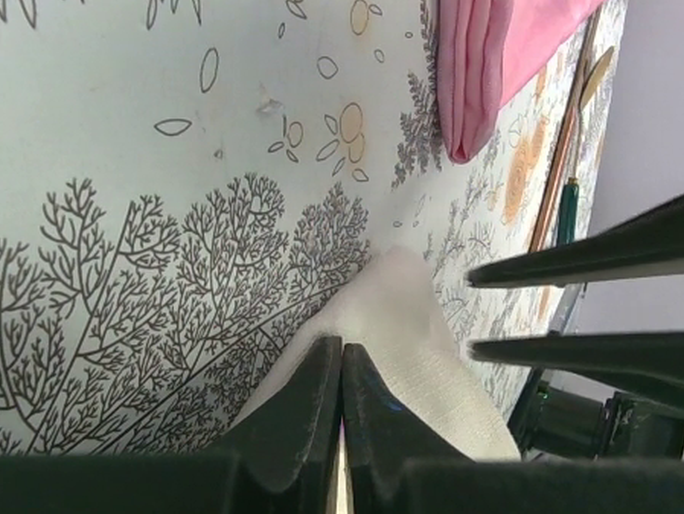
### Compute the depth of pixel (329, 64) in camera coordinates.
Pixel (329, 64) sits about 133 mm away.

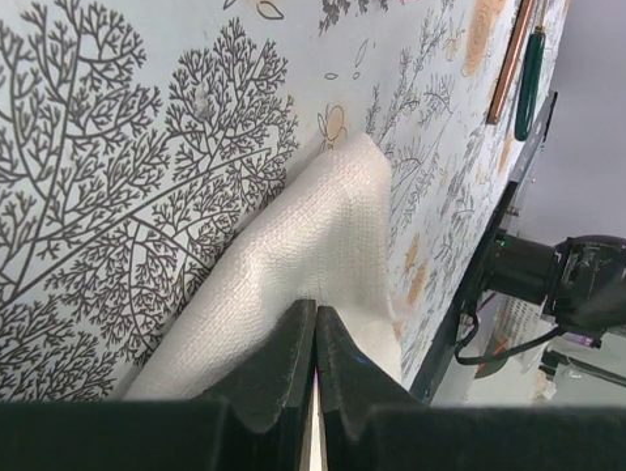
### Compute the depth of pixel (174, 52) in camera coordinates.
Pixel (174, 52) sits about 86 mm away.

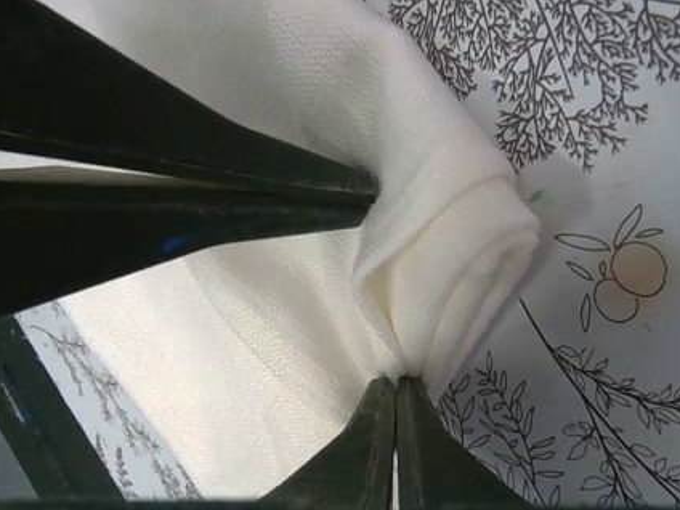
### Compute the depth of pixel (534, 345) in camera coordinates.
Pixel (534, 345) sits about 125 mm away.

